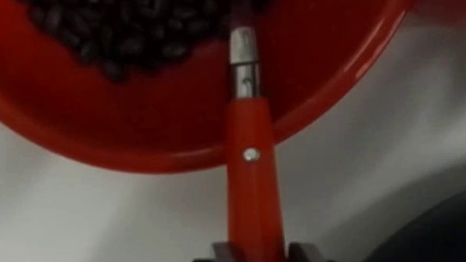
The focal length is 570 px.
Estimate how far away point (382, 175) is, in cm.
25.1
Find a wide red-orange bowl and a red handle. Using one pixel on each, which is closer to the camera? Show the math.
Wide red-orange bowl: at (141, 125), depth ≈ 20.7 cm
Red handle: at (252, 174), depth ≈ 17.2 cm
Compare the depths: 17.2 < 20.7
Closer to the camera: red handle
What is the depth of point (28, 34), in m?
0.212
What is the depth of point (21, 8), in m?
0.214
